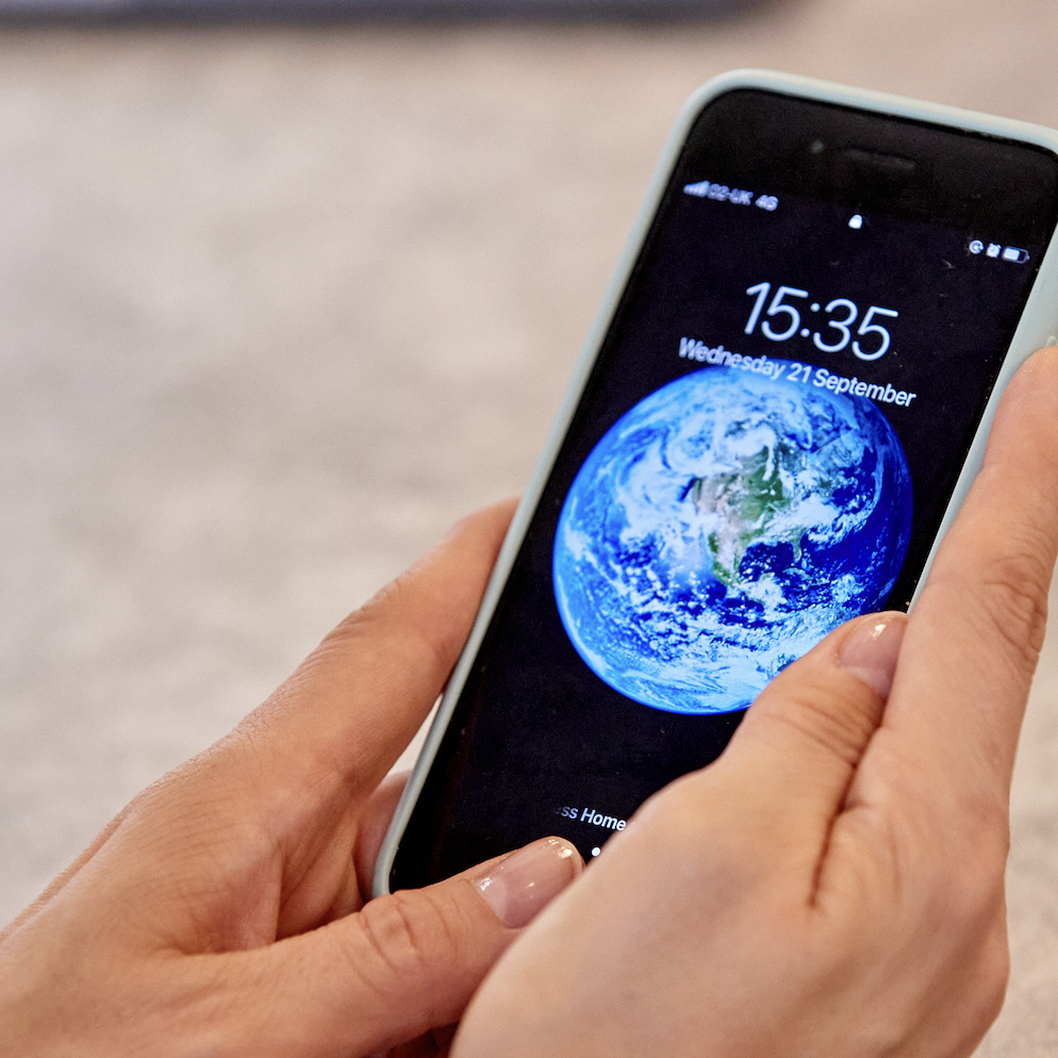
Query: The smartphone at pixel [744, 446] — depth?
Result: 30.2 centimeters
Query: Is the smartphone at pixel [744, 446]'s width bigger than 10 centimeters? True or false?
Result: false
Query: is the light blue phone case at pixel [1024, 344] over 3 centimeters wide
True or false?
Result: true
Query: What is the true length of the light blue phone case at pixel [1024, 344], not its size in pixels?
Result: 15.0 centimeters
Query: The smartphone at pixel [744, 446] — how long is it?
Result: 14.8 centimeters
